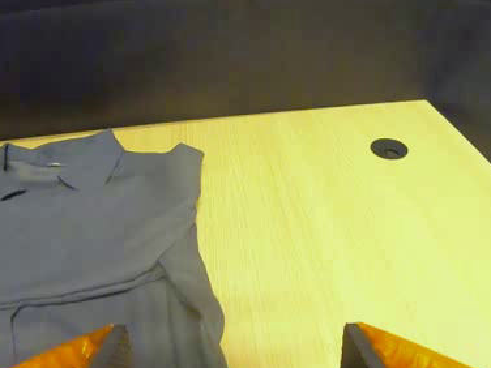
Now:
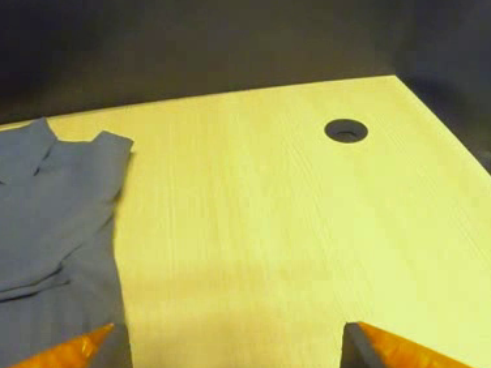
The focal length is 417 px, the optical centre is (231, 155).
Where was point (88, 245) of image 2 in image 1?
[175, 248]
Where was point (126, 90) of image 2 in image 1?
[188, 106]
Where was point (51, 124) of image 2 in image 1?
[117, 135]
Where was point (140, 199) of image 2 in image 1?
[214, 207]
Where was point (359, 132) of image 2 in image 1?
[400, 150]
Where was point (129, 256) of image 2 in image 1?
[212, 258]
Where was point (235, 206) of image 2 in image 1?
[305, 213]
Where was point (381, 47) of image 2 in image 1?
[416, 74]
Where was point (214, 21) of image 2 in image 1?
[278, 47]
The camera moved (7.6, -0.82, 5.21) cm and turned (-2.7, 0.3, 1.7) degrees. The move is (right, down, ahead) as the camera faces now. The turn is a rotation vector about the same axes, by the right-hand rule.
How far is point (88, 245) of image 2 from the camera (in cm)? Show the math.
In image 1: (175, 248)
Lens distortion: too large to triangulate
Depth by eye: about 36.2 cm
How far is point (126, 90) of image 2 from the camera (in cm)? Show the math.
In image 1: (188, 106)
Lens distortion: too large to triangulate
Depth by eye: about 55.6 cm
